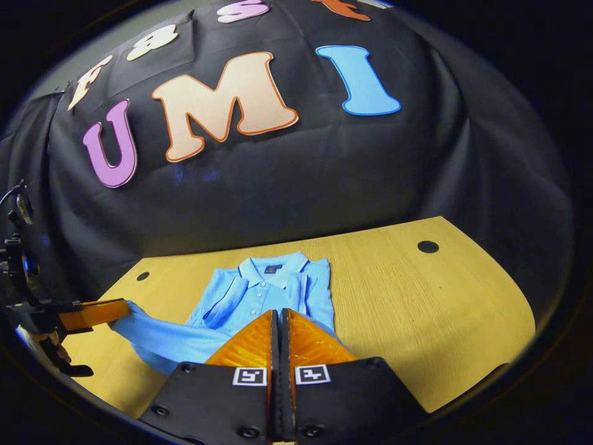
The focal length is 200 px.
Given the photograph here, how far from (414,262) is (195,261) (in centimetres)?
59.2

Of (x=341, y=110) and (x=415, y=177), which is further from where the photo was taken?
(x=415, y=177)

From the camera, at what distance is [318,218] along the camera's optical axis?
529 millimetres

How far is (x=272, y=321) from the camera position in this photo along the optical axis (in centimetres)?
11.7

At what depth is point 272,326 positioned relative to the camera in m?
0.110

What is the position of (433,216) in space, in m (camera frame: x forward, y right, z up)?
(0.553, 0.471, 0.026)

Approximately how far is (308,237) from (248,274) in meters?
0.212

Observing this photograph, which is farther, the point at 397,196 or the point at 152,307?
the point at 397,196

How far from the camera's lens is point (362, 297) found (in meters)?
0.318

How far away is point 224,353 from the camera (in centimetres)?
7.7

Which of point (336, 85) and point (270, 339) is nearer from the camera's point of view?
point (270, 339)

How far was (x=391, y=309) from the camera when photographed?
27.5cm

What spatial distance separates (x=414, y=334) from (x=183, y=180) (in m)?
0.626

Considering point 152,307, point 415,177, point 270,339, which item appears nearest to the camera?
point 270,339

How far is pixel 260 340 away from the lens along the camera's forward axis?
9.4 cm

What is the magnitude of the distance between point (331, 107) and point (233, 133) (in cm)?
24.8

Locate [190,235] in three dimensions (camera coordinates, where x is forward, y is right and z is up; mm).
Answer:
(537, -321, -43)

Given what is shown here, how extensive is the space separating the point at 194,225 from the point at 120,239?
0.359 meters

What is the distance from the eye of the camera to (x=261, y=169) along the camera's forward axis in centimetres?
46.0

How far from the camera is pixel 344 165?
1.515 feet

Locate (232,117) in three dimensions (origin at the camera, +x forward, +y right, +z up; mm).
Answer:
(395, -147, 289)

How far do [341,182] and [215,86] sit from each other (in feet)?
1.434

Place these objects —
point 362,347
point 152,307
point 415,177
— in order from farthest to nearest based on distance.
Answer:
1. point 415,177
2. point 152,307
3. point 362,347
